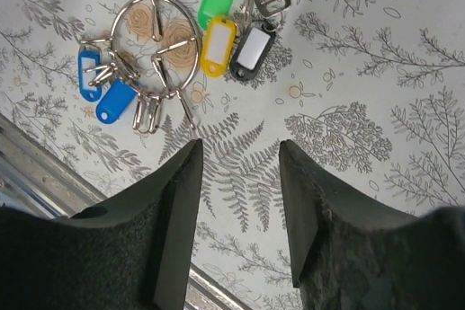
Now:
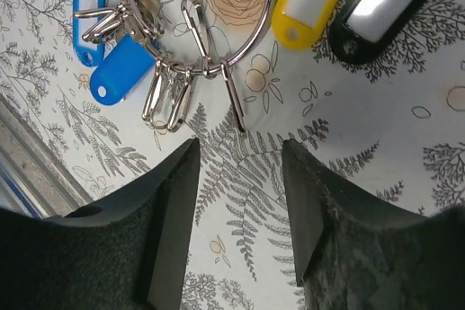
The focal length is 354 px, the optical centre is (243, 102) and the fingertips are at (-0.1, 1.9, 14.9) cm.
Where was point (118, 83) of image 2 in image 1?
[114, 109]
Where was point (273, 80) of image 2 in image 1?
[206, 95]
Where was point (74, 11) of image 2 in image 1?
[79, 68]
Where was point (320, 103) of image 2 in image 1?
[232, 104]
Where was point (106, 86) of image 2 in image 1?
[106, 112]
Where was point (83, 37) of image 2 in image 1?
[89, 84]
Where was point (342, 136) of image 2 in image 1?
[246, 120]
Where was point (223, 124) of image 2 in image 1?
[182, 124]
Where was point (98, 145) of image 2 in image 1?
[102, 153]
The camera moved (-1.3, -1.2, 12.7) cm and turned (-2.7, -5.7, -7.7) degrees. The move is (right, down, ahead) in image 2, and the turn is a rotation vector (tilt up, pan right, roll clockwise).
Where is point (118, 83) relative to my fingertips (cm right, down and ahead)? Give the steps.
In image 1: (114, 109)
Lens distortion: small
With the camera's turn undone = (114, 109) rotated by (2.7, 5.7, 7.7) degrees = (154, 78)
Disparity in x = 154 - 118 = 36 px
Pixels from centre = 154 - 243 = -89 px
Depth = (focal length * move right - pixels from centre * move ahead) / disparity = (354 * (-1.3) - (-89) * 12.7) / 36 = (-460.2 - (-1130.3)) / 36 = 670.1 / 36 = 18.6 cm
Right of the camera = (x - centre x) * depth / focal length = (118 - 243) * 18.6 / 354 = -6.6 cm
Down from the camera = (y - centre y) * depth / focal length = (83 - 102) * 18.6 / 354 = -1.0 cm
From the fingertips = (right, down, depth) - fingertips = (-6.6, -1.0, 18.6) - (-0.1, 1.9, 14.9) = (-6.5, -2.9, 3.7) cm
Would the fingertips close on that exact spot? no
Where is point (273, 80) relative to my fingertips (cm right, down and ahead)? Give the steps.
In image 1: (206, 95)
Lens distortion: small
With the camera's turn undone = (206, 95) rotated by (2.7, 5.7, 7.7) degrees = (244, 76)
Disparity in x = 244 - 273 = -29 px
Pixels from centre = 244 - 243 = 1 px
Depth = (focal length * move right - pixels from centre * move ahead) / disparity = (354 * (-1.3) - 1 * 12.7) / (-29) = (-460.2 - 12.7) / (-29) = -472.9 / (-29) = 16.3 cm
Right of the camera = (x - centre x) * depth / focal length = (273 - 243) * 16.3 / 354 = 1.4 cm
Down from the camera = (y - centre y) * depth / focal length = (80 - 102) * 16.3 / 354 = -1.0 cm
From the fingertips = (right, down, depth) - fingertips = (1.4, -1.0, 16.3) - (-0.1, 1.9, 14.9) = (1.5, -2.9, 1.4) cm
Would the fingertips close on that exact spot? no
